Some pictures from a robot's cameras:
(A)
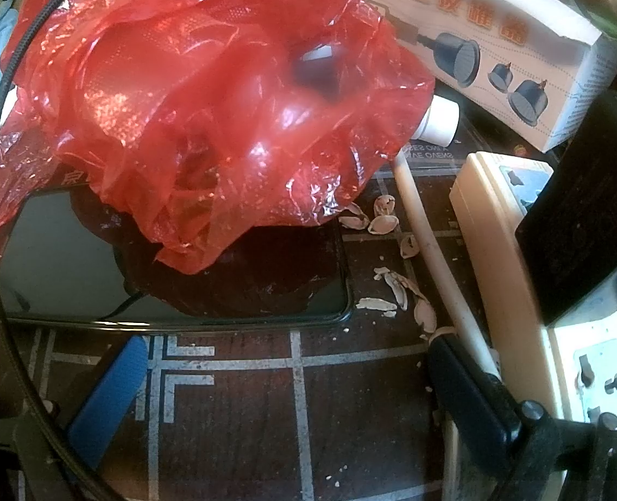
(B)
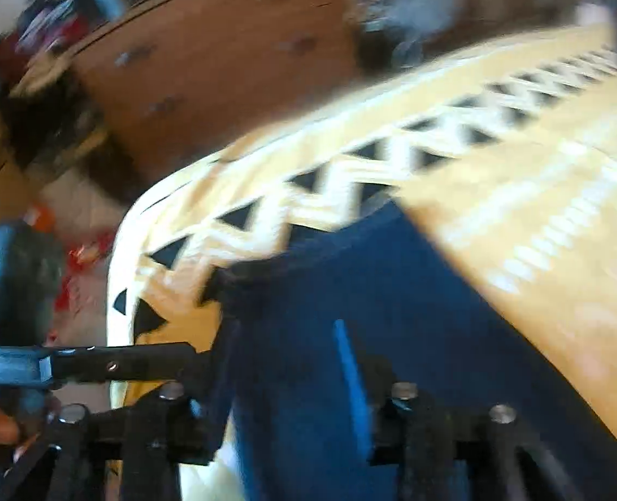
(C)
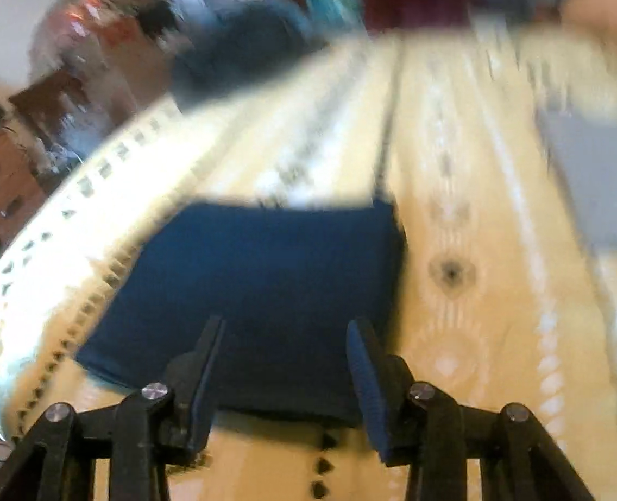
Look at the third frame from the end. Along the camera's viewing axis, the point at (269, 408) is 148 mm out.
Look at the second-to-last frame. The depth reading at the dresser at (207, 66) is 781 mm.
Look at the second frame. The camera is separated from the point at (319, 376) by 223 mm.
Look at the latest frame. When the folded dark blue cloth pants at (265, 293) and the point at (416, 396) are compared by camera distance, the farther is the folded dark blue cloth pants at (265, 293).
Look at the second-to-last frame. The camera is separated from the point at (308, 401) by 208 mm.
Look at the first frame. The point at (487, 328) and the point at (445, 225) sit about 79 mm from each other.
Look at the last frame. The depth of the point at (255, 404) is 209 mm.
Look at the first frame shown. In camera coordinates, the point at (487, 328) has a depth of 178 mm.
